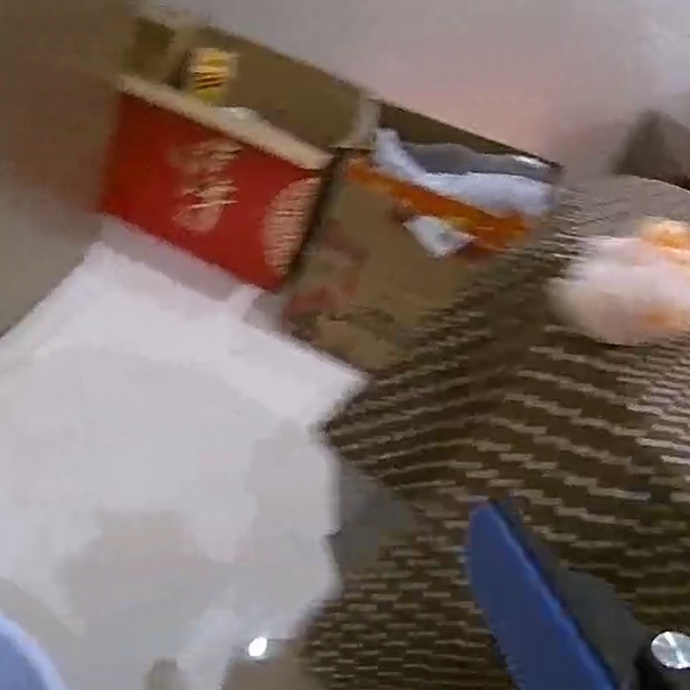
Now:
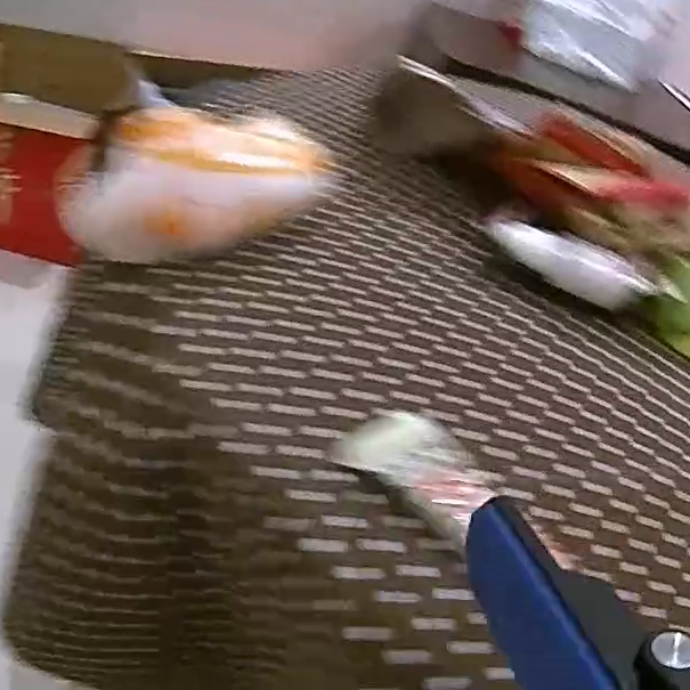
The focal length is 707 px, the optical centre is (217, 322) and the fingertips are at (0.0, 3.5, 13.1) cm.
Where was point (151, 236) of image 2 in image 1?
[646, 325]
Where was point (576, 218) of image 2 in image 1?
out of view
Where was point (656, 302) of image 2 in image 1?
out of view
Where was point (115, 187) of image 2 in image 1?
[614, 276]
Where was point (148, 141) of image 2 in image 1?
[668, 249]
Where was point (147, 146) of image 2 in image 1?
[677, 254]
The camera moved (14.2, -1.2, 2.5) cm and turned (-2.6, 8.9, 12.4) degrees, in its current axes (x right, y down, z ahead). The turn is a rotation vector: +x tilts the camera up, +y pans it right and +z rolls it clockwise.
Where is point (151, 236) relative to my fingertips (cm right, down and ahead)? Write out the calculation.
Match in image 1: (646, 325)
Lens distortion: too large to triangulate
Depth by eye ≈ 23.4 cm
Right of the camera = (x − centre x) × depth ÷ focal length = (151 − 217) × 23.4 ÷ 707 = -2.2 cm
Down from the camera = (y − centre y) × depth ÷ focal length = (236 − 322) × 23.4 ÷ 707 = -2.8 cm
From the fingertips = (right, down, depth) − fingertips = (-2.2, -2.8, 23.4) − (0.0, 3.5, 13.1) = (-2.2, -6.3, 10.3) cm
Between the fingers? no
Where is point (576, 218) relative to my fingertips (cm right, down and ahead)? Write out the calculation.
Match in image 1: out of view, so can't triangulate
Depth by eye ≈ 27.2 cm
Right of the camera ≈ 15.3 cm
Down from the camera ≈ -4.4 cm
From the fingertips = (right, down, depth) − fingertips = (15.3, -4.4, 27.2) − (0.0, 3.5, 13.1) = (15.3, -7.9, 14.1) cm
Between the fingers? no
